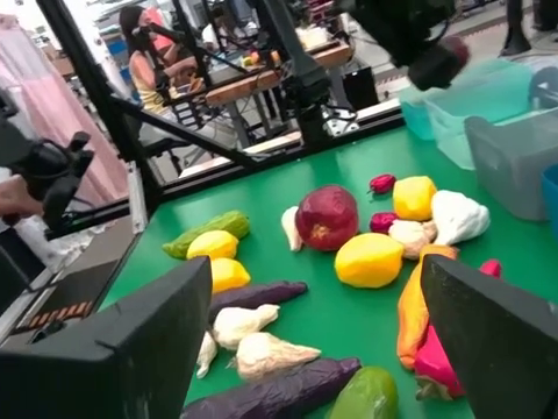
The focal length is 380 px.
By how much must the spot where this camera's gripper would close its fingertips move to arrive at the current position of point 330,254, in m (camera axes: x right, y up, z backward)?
(0.052, -0.036, -0.350)

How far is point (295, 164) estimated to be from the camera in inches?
29.83

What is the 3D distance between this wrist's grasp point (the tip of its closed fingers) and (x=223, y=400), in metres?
0.222

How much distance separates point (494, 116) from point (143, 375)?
677 millimetres

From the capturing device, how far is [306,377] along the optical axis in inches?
11.62

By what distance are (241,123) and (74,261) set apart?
213.3 centimetres

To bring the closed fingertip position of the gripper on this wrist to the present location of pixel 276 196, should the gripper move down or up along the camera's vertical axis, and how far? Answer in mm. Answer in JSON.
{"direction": "up", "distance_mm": 42}

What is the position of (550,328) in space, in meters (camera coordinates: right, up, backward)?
(0.046, -0.020, -0.063)

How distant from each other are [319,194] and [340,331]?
0.163m

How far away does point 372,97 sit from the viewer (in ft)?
9.097

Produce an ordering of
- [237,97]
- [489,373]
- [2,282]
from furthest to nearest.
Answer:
1. [2,282]
2. [237,97]
3. [489,373]

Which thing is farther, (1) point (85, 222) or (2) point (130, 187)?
(1) point (85, 222)

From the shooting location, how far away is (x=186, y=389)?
3.40 inches

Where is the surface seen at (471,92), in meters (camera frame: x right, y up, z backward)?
(0.302, 0.184, -0.586)

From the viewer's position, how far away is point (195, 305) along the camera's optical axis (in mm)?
89

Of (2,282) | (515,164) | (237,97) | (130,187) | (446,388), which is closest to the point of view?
(446,388)

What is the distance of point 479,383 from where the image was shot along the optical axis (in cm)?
8.1

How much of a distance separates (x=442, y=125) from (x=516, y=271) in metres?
0.262

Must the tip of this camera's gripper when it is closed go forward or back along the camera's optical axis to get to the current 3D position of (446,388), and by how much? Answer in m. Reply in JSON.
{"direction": "forward", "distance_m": 0.144}

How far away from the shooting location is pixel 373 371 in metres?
0.267

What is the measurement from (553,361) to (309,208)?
15.13 inches

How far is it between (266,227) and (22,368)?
53.3cm

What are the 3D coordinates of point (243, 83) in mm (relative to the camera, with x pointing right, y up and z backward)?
(-206, 732, -2181)

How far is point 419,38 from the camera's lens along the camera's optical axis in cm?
53.3

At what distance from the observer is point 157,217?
30.28 inches

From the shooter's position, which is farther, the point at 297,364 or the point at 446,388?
the point at 297,364

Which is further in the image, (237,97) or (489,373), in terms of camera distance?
(237,97)
